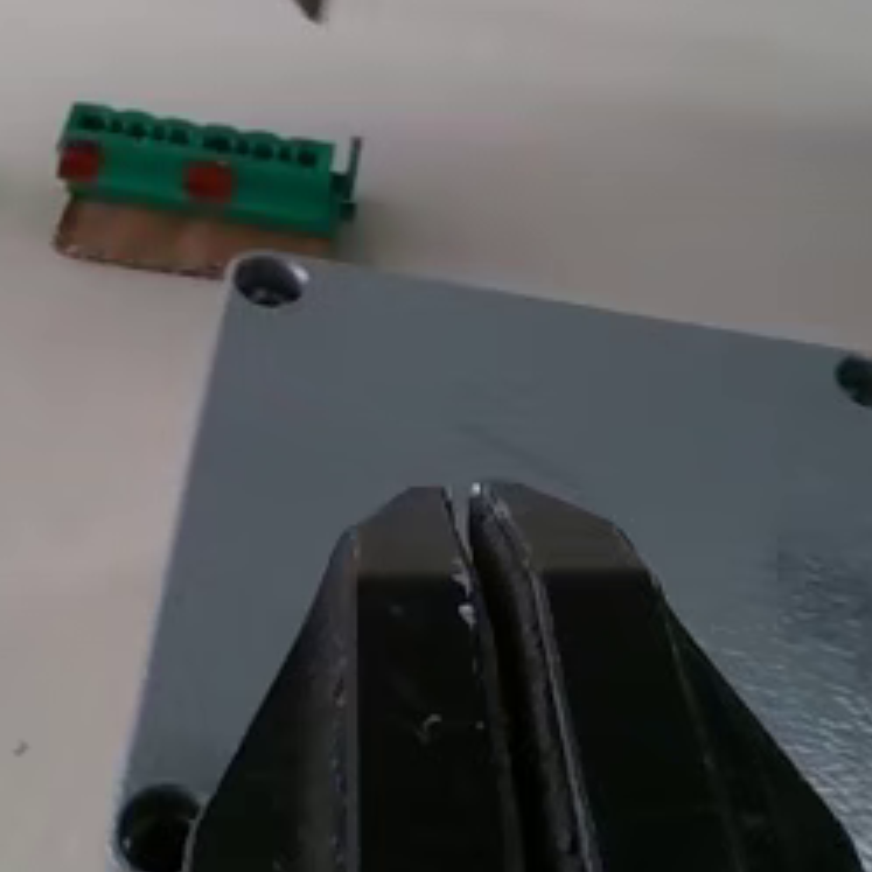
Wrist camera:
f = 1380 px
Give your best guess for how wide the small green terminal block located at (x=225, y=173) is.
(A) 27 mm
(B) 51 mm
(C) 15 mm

(C) 15 mm

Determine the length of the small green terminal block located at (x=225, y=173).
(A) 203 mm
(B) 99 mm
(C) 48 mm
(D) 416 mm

(C) 48 mm

